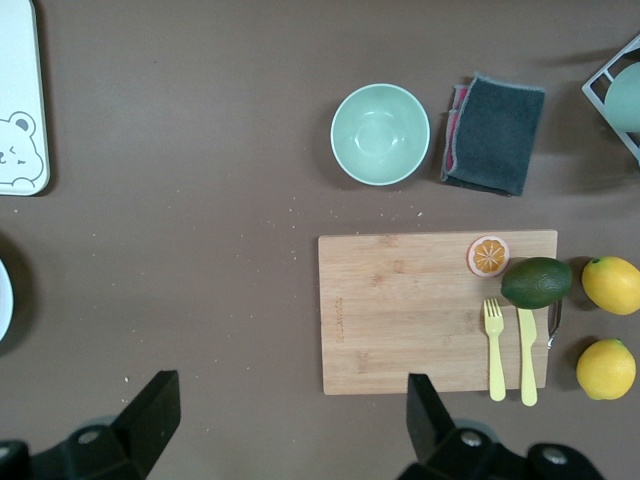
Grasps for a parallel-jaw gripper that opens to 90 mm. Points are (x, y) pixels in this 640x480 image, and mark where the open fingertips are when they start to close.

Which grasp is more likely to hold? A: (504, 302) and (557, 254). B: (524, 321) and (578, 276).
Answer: A

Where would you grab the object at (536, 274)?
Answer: [[509, 306], [561, 258]]

